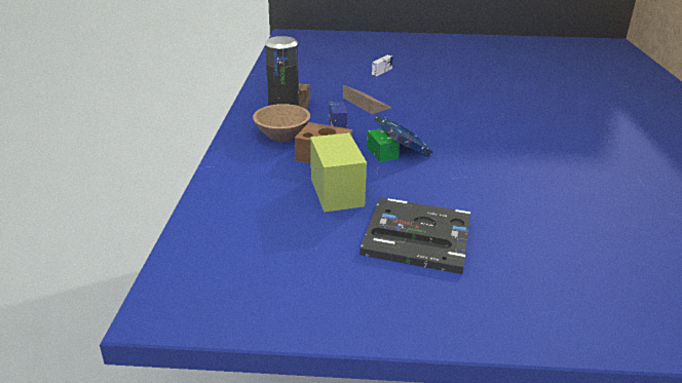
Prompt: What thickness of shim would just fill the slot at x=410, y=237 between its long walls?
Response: 1.8 cm

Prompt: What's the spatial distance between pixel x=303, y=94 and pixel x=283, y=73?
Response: 8.7 cm

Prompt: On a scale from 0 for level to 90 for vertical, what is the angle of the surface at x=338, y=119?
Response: 90 deg

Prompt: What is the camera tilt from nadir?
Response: 57 deg

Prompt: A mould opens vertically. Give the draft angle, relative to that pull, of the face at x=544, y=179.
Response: 90 deg

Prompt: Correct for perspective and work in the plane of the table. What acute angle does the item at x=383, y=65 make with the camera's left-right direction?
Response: 53 deg

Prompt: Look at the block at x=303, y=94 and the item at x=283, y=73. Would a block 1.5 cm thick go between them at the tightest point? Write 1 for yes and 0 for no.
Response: 0

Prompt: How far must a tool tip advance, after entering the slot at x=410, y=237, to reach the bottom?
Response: 0.9 cm

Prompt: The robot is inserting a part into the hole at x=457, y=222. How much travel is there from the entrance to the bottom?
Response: 0.3 cm

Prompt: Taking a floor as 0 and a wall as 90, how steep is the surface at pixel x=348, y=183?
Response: 90 deg

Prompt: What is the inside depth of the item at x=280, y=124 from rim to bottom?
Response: 3.5 cm

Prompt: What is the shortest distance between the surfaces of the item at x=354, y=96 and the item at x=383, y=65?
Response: 9.0 cm

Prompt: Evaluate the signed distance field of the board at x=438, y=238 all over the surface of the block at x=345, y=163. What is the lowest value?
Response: 1.7 cm

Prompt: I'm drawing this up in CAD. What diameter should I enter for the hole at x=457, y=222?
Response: 1.7 cm

